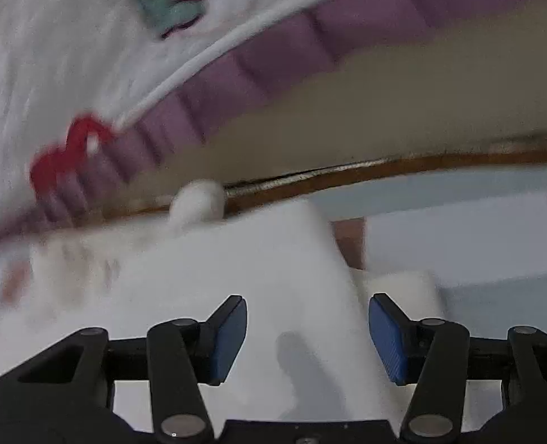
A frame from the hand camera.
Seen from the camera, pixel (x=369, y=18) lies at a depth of 0.217 metres.
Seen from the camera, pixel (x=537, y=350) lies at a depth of 0.076 metres.
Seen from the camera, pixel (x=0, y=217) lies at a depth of 0.518 metres.
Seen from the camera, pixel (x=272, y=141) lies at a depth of 0.330 metres.
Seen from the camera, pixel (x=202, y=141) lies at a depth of 0.323 metres.
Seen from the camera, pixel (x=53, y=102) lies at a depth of 0.334 metres.
